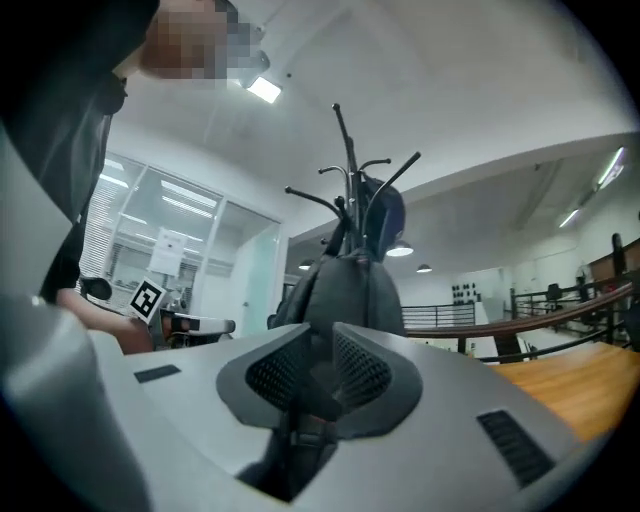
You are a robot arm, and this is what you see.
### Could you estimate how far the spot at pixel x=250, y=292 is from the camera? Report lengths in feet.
about 7.5 ft

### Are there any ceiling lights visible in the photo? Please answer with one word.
Yes

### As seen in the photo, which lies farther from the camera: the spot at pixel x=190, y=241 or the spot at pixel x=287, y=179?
the spot at pixel x=287, y=179

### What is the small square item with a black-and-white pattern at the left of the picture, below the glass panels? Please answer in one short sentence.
It is a printed fiducial marker.

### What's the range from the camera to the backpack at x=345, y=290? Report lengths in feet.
about 0.6 ft

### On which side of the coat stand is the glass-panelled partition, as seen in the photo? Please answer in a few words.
To its left

